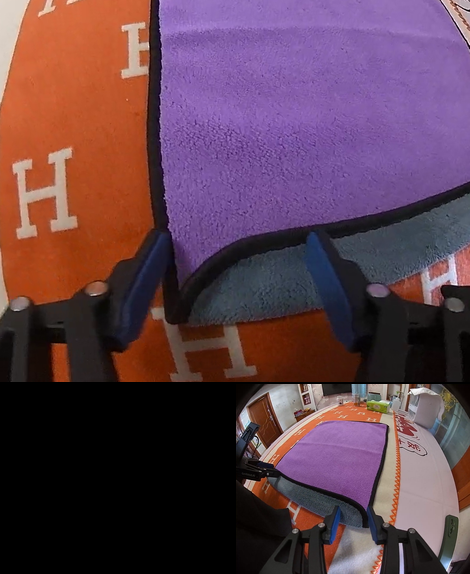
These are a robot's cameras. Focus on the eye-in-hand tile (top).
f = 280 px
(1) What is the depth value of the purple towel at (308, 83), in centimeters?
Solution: 15.1 cm
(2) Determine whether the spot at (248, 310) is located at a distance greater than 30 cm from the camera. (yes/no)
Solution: no
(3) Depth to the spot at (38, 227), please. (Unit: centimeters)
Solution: 12.9 cm
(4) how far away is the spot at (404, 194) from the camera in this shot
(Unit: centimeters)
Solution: 14.2 cm
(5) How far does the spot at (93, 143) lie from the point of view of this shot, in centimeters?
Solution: 14.0 cm
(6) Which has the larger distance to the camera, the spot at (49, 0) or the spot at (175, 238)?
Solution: the spot at (49, 0)
